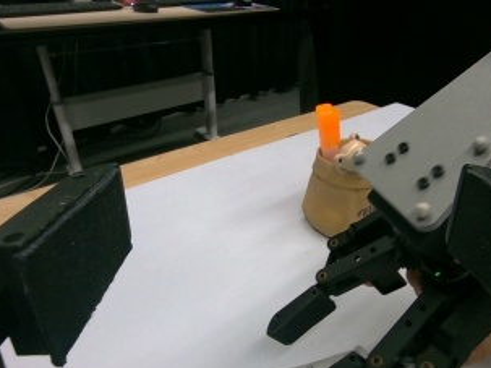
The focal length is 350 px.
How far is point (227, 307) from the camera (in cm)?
28.3
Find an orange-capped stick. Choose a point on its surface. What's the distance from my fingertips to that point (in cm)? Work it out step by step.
Where the fingertips would meet: pixel (293, 201), depth ~ 11.2 cm
Orange-capped stick: pixel (326, 111), depth ~ 31.5 cm
Forward = object depth - fingertip depth = 31.5 - 11.2 = 20.3 cm
Right of the fingertips ~ 4.7 cm
Down from the fingertips ~ -7.7 cm
Straight-line distance = sqrt(forward**2 + right**2 + down**2) = sqrt(20.3**2 + 4.7**2 + (-7.7)**2) = 22.2 cm
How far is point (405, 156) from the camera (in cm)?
14.8
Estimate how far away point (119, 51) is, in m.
1.91
